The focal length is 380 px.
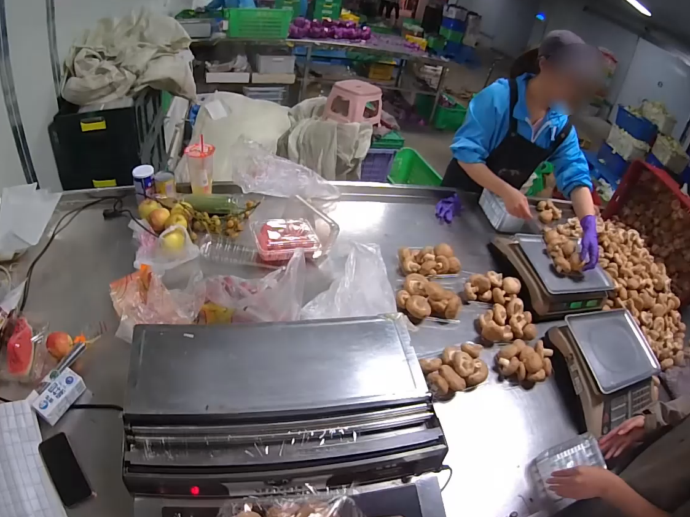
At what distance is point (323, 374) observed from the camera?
58.2cm

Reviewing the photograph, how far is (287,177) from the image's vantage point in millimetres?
1142

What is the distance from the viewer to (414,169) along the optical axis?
10.411ft

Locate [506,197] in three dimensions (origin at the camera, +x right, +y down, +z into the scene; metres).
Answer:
(0.558, -0.214, 1.210)

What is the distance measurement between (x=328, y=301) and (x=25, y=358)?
724 mm

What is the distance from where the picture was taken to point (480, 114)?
1.214 metres

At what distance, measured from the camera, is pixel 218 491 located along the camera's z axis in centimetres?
45.4

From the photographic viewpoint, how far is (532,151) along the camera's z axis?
128.4 cm

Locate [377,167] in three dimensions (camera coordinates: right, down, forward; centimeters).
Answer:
(21.2, -57.6, 235.8)

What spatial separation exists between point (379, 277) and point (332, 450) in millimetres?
528

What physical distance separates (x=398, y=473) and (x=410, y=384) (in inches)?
5.95

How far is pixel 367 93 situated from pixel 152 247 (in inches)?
64.67

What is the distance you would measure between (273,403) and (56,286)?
0.761 m

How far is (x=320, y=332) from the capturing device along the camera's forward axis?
2.110 feet

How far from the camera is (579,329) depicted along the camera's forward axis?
0.910m

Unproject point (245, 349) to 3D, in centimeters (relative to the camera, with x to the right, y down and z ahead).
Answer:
(-16.0, 14.8, 58.7)

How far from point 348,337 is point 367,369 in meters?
0.069

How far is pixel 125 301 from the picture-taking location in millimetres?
725
